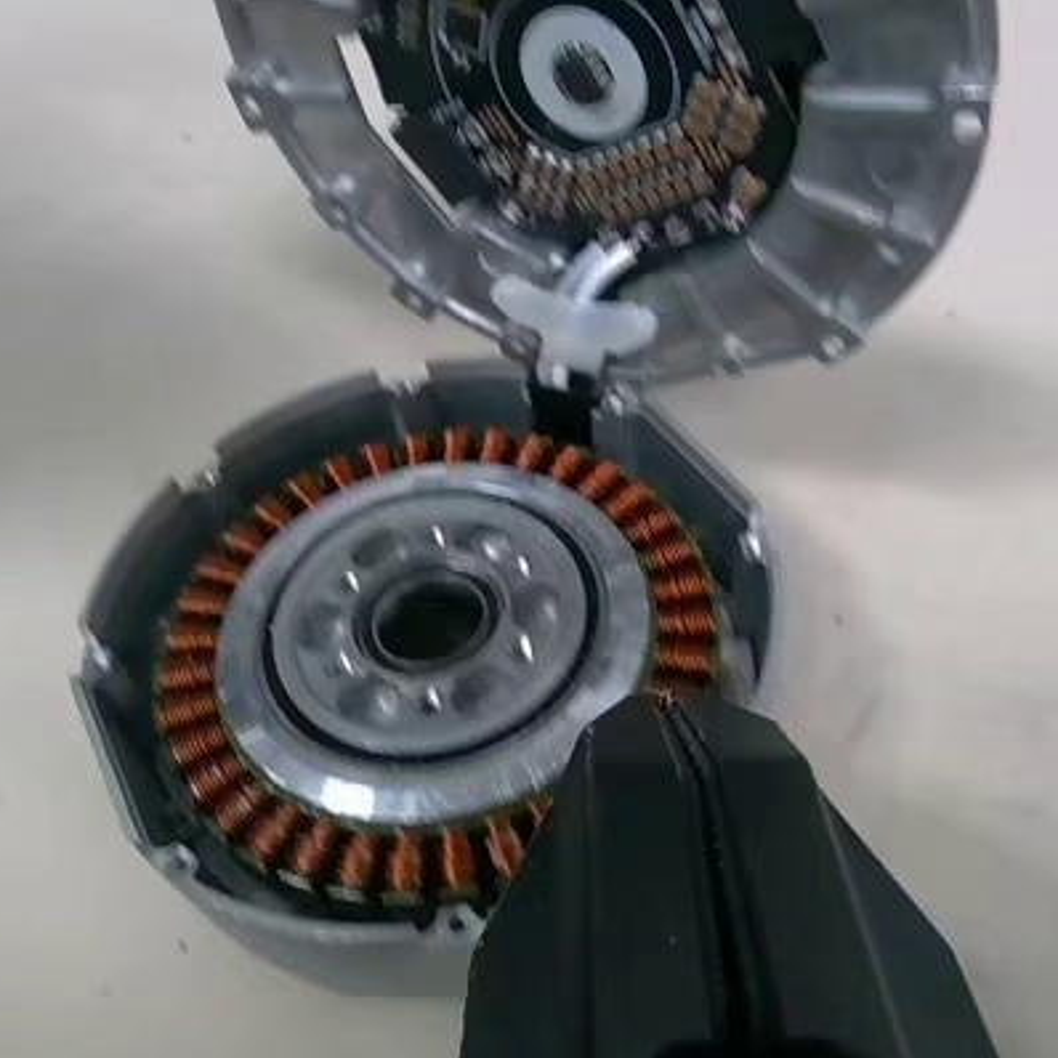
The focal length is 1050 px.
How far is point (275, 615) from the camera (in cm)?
14.2
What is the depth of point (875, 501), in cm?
16.5
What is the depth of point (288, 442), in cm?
15.7
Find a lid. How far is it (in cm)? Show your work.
Pixel: (750, 150)
Edges: (304, 178), (974, 178)
Size in the image = 974 - 304 = 670 px
Physical size: about 8.5 cm
Depth = focal length * physical size / size in the image = 1050 * 8.5 / 670 = 13.3 cm
